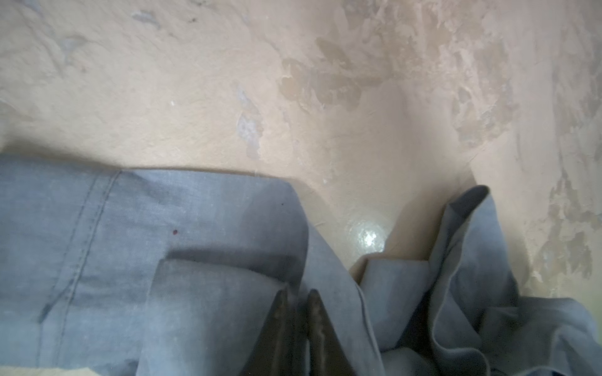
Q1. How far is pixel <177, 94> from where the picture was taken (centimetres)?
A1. ~11.7 centimetres

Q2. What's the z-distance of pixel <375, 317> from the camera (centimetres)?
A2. ~14.2 centimetres

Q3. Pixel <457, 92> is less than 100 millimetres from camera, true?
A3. no

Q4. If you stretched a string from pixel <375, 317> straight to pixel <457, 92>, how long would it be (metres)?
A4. ~0.177 metres

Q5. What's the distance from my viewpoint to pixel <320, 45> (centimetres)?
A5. ~13.9 centimetres

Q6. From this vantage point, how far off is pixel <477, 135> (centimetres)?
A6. ~18.2 centimetres

